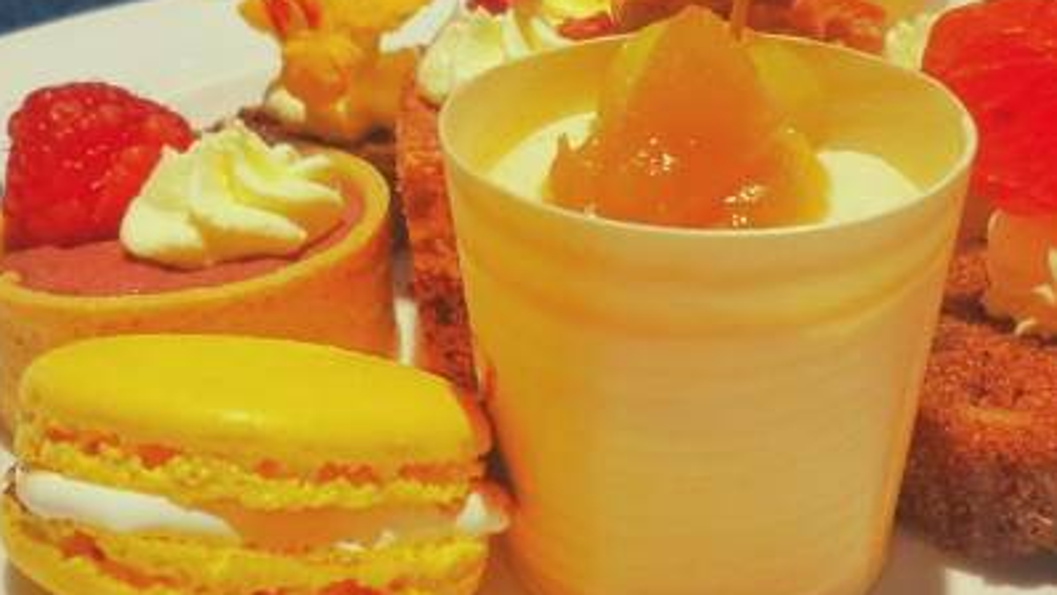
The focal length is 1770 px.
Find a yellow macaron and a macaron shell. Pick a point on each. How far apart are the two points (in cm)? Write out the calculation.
Yellow macaron: pixel (250, 490), depth ≈ 15.7 cm
Macaron shell: pixel (229, 588), depth ≈ 15.4 cm
Gap across the image ≈ 0.8 cm
Depth gap = 15.7 - 15.4 = 0.3 cm
Distance = √(gap across the image² + depth gap²) = √(0.8² + 0.3²) = 0.9 cm
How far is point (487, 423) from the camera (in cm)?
17.3
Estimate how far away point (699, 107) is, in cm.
16.2
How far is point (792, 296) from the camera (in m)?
0.153
